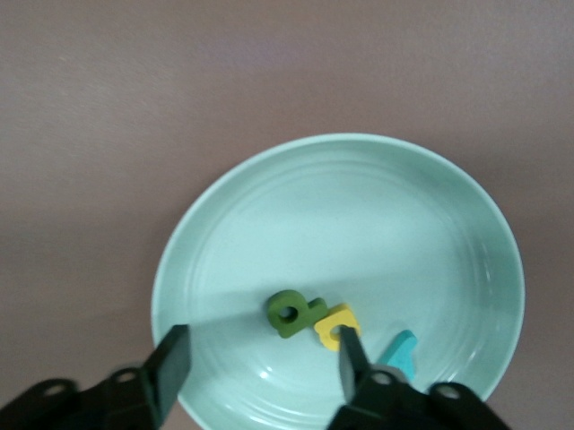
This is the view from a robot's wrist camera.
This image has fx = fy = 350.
The green plate at 359,215 within 6 cm of the fingers' ends? No
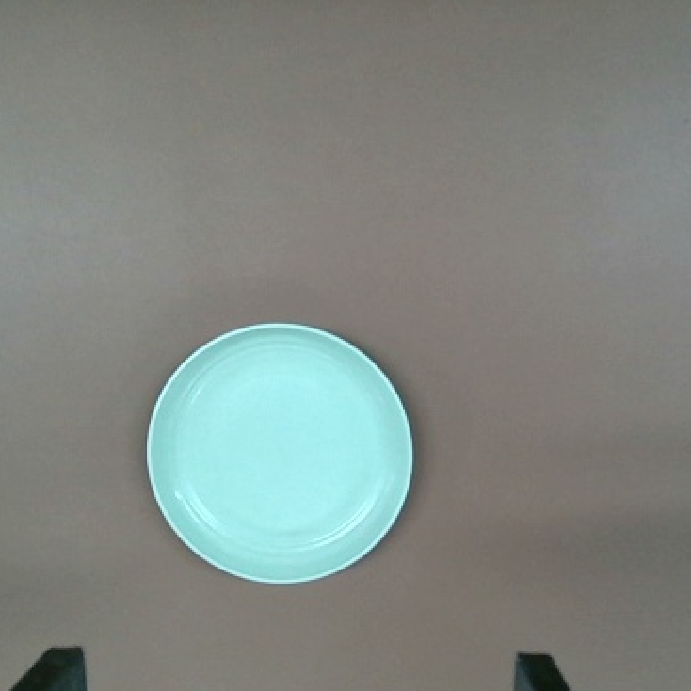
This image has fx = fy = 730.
The green plate at 283,452 within 20 cm of the fingers' ends? No
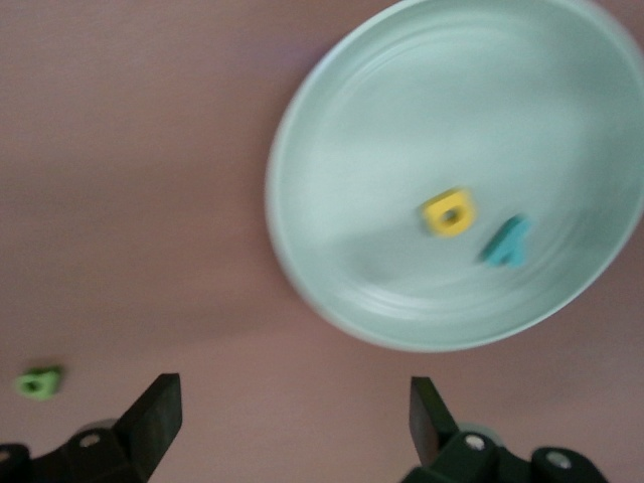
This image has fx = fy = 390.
The green plate at 332,201 within 5 cm of the fingers' ends? No
